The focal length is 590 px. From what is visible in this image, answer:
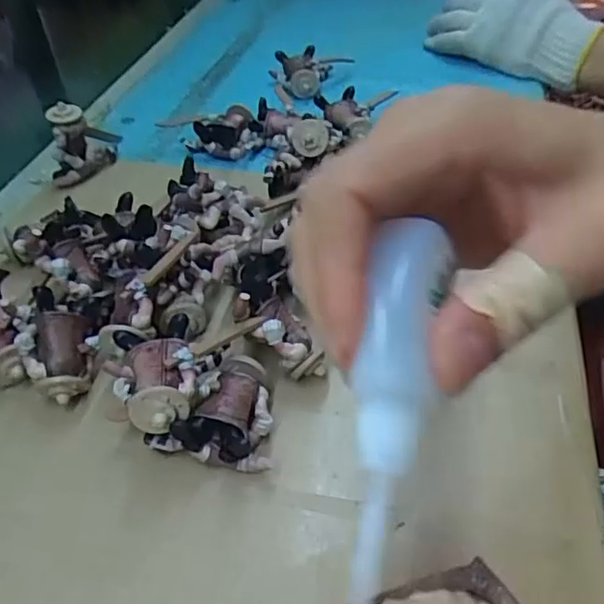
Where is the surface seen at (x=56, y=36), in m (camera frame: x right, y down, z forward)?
(-0.555, -0.601, 1.340)

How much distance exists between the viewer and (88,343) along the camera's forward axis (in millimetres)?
326

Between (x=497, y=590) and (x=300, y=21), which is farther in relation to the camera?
(x=300, y=21)

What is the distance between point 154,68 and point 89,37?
0.86 meters

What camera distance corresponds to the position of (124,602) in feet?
0.81

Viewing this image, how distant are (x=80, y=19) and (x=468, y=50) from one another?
1046 mm

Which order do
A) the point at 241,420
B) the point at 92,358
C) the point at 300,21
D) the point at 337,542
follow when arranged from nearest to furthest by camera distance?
the point at 337,542, the point at 241,420, the point at 92,358, the point at 300,21

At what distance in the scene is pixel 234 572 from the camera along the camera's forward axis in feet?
0.83

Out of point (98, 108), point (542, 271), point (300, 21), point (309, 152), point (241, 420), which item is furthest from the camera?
point (300, 21)

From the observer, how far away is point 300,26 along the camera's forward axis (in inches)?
34.10

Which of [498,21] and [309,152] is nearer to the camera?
[309,152]

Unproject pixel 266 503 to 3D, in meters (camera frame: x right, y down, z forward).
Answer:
(-0.017, 0.094, 0.277)

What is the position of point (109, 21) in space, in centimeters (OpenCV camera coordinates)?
(-43.9, -63.7, 134.7)

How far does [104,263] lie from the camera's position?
1.205 ft

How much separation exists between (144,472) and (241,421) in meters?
0.06

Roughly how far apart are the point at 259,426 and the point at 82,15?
1.32m

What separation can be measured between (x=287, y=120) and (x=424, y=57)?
0.749 ft

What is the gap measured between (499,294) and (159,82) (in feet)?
1.85

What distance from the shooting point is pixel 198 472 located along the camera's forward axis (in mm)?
289

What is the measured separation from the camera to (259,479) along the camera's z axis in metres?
0.29

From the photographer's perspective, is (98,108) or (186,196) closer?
(186,196)

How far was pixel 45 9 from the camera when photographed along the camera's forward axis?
1.30m

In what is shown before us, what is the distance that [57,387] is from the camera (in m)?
0.31
